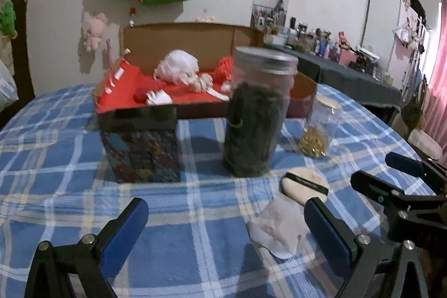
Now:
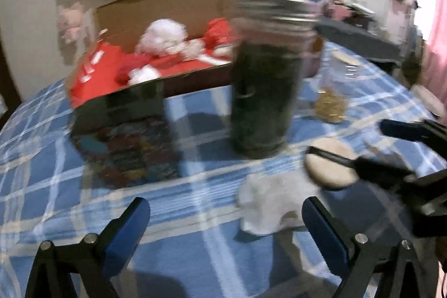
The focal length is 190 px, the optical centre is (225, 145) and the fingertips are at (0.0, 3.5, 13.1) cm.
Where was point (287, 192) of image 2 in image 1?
[263, 204]
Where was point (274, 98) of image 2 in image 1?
[260, 130]
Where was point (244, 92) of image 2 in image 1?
[236, 122]
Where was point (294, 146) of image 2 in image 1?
[275, 171]
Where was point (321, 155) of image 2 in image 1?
[296, 180]
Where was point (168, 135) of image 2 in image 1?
[176, 147]
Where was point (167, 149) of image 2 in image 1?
[173, 158]
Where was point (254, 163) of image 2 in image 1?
[239, 180]
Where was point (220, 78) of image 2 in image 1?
[223, 111]
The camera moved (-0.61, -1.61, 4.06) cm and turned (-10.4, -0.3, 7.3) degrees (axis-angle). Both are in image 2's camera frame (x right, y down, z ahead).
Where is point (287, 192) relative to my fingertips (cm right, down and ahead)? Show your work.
Same point in image 1: (263, 204)
Lens distortion: small
With the camera's turn undone = (263, 204) rotated by (10.4, 0.3, -7.3) degrees = (267, 163)
Shift in y = 163 - 192 = -29 px
Pixels from centre = 163 - 145 = 18 px
Depth = (focal length * move down - pixels from centre * move ahead) / shift = (190 * (-1.61) - 18 * 4.06) / (-29) = (-305.9 - 73.08) / (-29) = -378.98 / (-29) = 13.1 cm
Right of the camera ≈ 4.6 cm
Down from the camera ≈ 3.5 cm
From the fingertips = (right, down, depth) - fingertips = (4.6, 3.5, 13.1) - (0.0, 3.5, 13.1) = (4.6, 0.0, 0.0) cm
Between the fingers? maybe
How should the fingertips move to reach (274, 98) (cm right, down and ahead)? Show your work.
Same point in image 1: (260, 130)
Lens distortion: too large to triangulate
Depth ≈ 11.9 cm
Right of the camera ≈ 3.2 cm
Down from the camera ≈ -3.1 cm
From the fingertips = (right, down, depth) - fingertips = (3.2, -3.1, 11.9) - (0.0, 3.5, 13.1) = (3.2, -6.6, -1.2) cm
Between the fingers? no
